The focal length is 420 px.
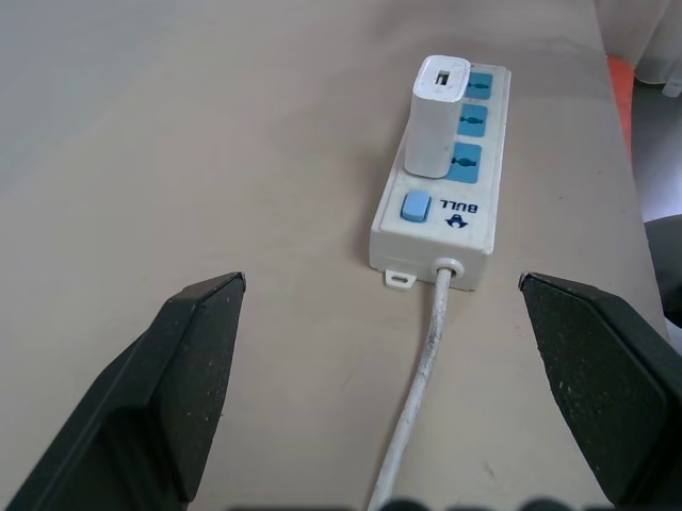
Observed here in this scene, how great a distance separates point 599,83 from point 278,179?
0.268m

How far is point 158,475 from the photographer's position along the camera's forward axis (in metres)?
0.064

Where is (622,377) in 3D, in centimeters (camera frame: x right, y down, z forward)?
(4.5, 1.9, 6.6)

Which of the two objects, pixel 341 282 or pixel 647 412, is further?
pixel 341 282

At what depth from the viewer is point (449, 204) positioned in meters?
0.207

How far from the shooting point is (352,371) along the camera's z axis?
191 millimetres

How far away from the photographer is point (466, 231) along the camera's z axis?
196 millimetres

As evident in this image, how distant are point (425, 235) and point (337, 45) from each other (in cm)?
26.2

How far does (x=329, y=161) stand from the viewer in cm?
28.1

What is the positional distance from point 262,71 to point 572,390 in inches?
13.83

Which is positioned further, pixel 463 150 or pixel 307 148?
pixel 307 148

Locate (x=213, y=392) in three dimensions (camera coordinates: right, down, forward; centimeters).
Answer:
(-2.4, 2.6, 7.9)

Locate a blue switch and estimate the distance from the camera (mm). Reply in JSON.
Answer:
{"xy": [415, 205], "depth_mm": 203}

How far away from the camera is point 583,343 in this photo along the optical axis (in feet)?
0.253

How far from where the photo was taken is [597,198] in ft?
0.835

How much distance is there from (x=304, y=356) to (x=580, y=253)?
0.527 feet

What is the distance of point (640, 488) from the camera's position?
2.53 inches

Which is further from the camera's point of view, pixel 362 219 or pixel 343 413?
pixel 362 219
